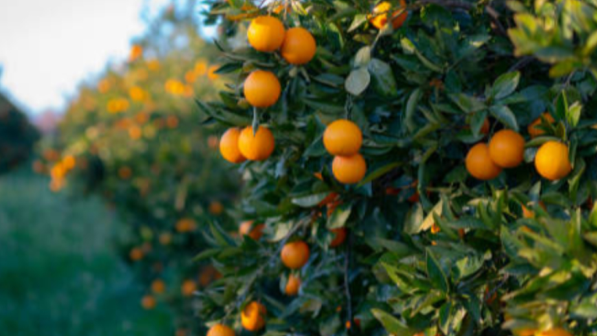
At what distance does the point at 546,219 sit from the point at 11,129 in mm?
13038

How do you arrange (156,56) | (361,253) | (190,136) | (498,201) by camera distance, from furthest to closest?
1. (156,56)
2. (190,136)
3. (361,253)
4. (498,201)

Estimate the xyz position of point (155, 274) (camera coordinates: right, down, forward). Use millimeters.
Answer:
(-1145, 847, 4617)

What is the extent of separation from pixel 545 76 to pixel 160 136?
11.3 feet

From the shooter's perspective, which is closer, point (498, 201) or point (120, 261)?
point (498, 201)

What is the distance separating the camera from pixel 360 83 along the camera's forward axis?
4.36 ft

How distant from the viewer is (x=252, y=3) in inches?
55.0

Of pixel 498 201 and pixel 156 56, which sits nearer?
pixel 498 201

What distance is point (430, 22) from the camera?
4.61 ft

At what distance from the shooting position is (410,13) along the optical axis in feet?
4.81

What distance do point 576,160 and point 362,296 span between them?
740 mm

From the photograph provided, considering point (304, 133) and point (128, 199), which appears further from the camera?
point (128, 199)

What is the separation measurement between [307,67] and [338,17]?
154mm

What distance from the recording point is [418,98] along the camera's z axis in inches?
52.5

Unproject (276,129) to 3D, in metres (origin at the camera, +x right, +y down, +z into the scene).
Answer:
(-0.06, -0.10, 1.48)

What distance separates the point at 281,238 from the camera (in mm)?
1636

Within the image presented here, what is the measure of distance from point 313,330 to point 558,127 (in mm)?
991

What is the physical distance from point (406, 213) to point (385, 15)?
20.5 inches

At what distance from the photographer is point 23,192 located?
32.1ft

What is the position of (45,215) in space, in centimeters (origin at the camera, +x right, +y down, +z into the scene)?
(-370, 69, 834)

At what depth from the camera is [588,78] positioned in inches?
48.3

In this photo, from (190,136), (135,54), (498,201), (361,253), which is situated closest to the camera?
(498,201)

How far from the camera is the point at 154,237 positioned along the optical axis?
445 cm
